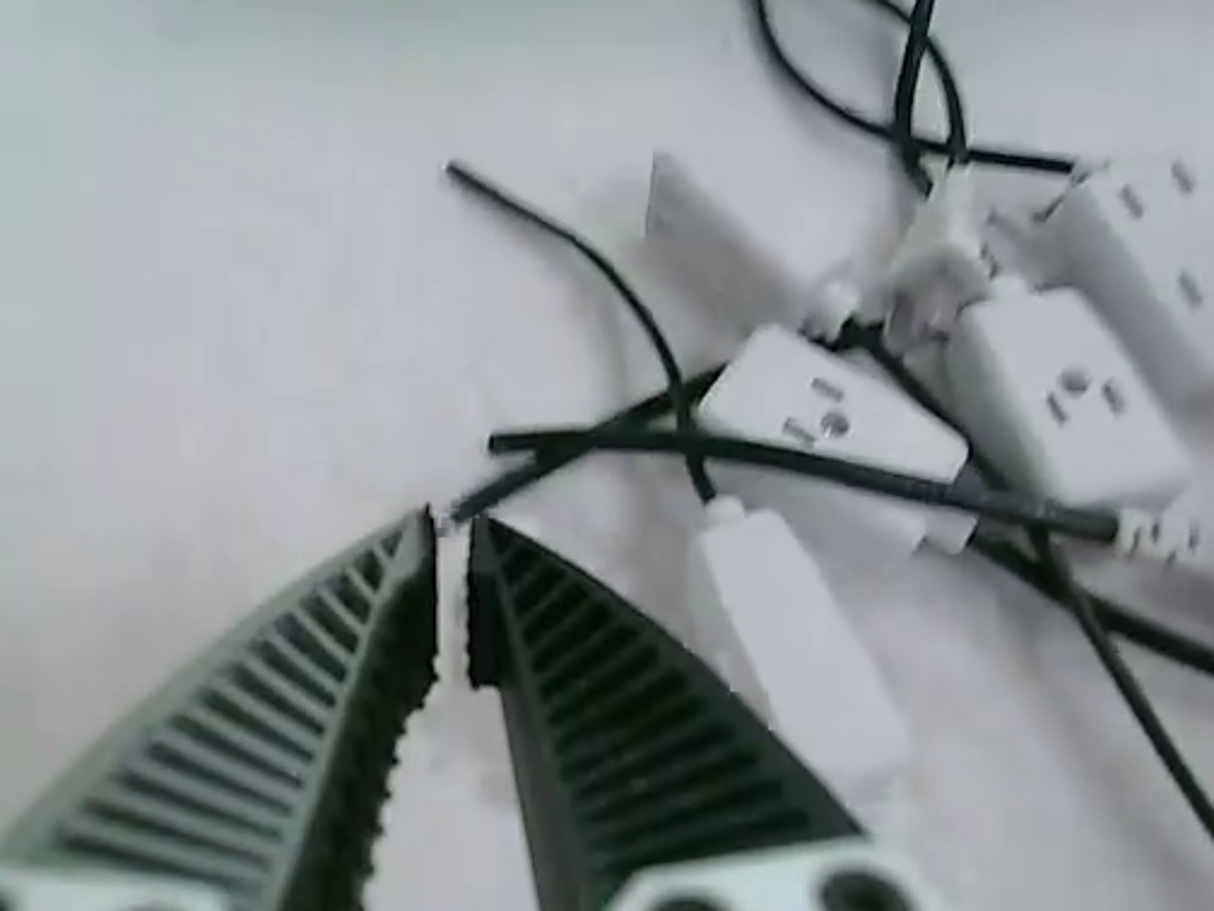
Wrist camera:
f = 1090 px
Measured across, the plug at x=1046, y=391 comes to 30 mm.
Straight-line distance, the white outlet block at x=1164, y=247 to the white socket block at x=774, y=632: 114 mm.
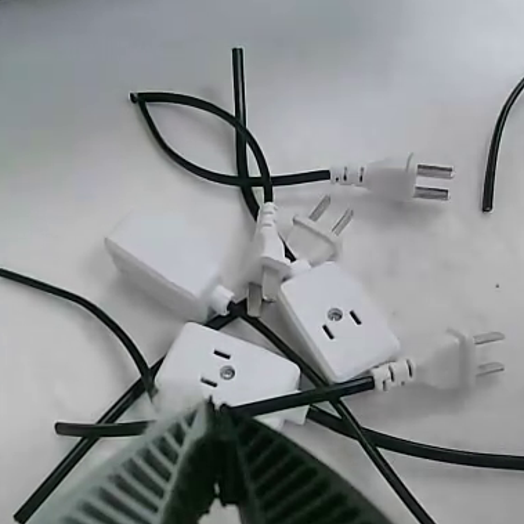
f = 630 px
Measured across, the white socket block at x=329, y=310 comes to 29 mm.
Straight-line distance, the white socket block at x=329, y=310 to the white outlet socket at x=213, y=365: 45 mm.
